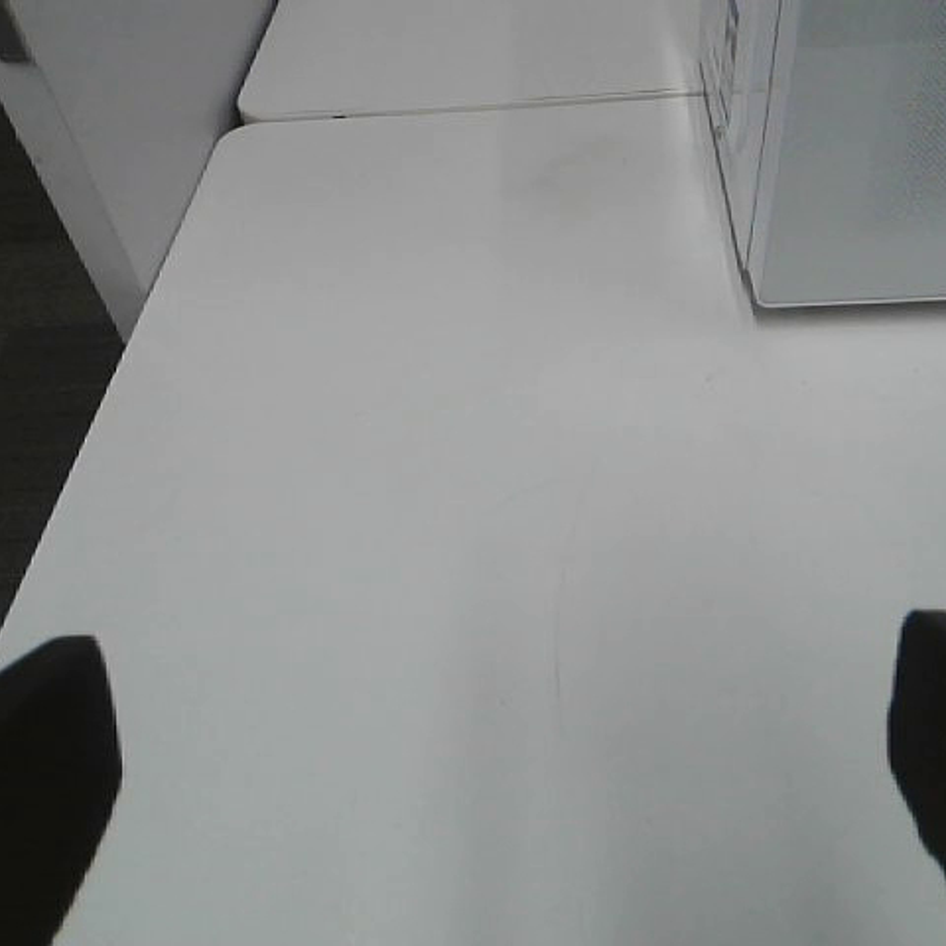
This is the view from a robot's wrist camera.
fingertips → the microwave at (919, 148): 0.415m
